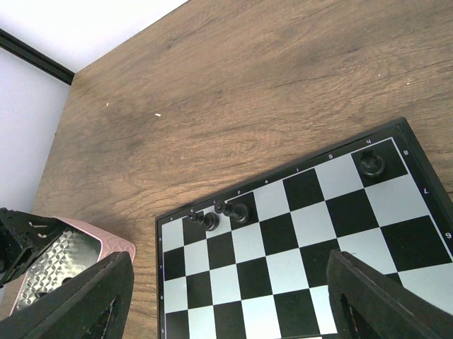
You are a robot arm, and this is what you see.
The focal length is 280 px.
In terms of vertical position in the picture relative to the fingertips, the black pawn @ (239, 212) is further up.
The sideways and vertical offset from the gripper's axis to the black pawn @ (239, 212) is 0.4 inches right and 3.0 inches down.
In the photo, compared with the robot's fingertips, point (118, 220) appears higher.
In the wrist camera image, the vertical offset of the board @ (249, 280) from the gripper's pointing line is 4.8 inches down.
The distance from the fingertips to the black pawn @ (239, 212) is 6.5 inches.
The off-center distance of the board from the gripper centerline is 0.7 inches right.
